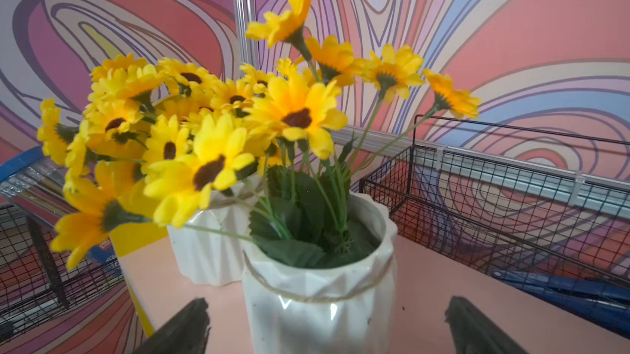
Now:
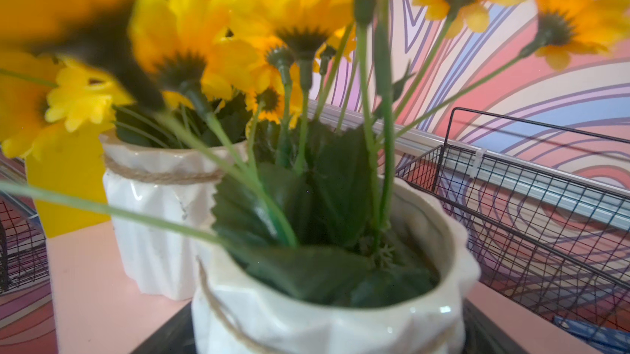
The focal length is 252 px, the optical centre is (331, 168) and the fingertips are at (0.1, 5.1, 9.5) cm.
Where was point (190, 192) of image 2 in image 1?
[223, 212]
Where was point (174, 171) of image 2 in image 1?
[213, 200]
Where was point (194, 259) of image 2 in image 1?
[232, 255]
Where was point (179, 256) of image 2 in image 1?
[219, 256]
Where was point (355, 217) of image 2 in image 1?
[326, 224]
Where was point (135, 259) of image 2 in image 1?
[189, 260]
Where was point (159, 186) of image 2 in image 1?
[204, 211]
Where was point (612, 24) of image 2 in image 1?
[466, 102]
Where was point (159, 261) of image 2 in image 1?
[207, 260]
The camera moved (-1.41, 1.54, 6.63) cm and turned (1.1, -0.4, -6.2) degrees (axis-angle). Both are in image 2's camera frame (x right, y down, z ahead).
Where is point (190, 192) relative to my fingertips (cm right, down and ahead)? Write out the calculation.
In image 1: (223, 212)
Lens distortion: small
Without the rotation = (223, 212) rotated by (-1.1, 0.4, 6.2) degrees = (220, 205)
Parallax in x = 220 - 190 = 30 px
Pixels from centre = 220 - 331 = -111 px
Depth = (focal length * move right - pixels from centre * move ahead) / parallax = (252 * (-1.41) - (-111) * 6.63) / 30 = (-355.32 - (-735.93)) / 30 = 380.61 / 30 = 12.7 cm
Right of the camera = (x - centre x) * depth / focal length = (190 - 331) * 12.7 / 252 = -7.1 cm
Down from the camera = (y - centre y) * depth / focal length = (192 - 168) * 12.7 / 252 = 1.2 cm
From the fingertips = (right, down, depth) - fingertips = (-7.1, 1.2, 12.7) - (0.1, 5.1, 9.5) = (-7.2, -3.9, 3.2) cm
Between the fingers? no
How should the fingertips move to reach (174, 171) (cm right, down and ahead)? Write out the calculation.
In image 1: (213, 200)
Lens distortion: small
Without the rotation = (213, 200) rotated by (-1.1, 0.4, 6.2) degrees = (212, 192)
Parallax in x = 212 - 174 = 38 px
Pixels from centre = 212 - 331 = -119 px
Depth = (focal length * move right - pixels from centre * move ahead) / parallax = (252 * (-1.41) - (-119) * 6.63) / 38 = (-355.32 - (-788.97)) / 38 = 433.65 / 38 = 11.4 cm
Right of the camera = (x - centre x) * depth / focal length = (174 - 331) * 11.4 / 252 = -7.1 cm
Down from the camera = (y - centre y) * depth / focal length = (171 - 168) * 11.4 / 252 = 0.1 cm
From the fingertips = (right, down, depth) - fingertips = (-7.1, 0.1, 11.4) - (0.1, 5.1, 9.5) = (-7.2, -5.0, 1.9) cm
Between the fingers? no
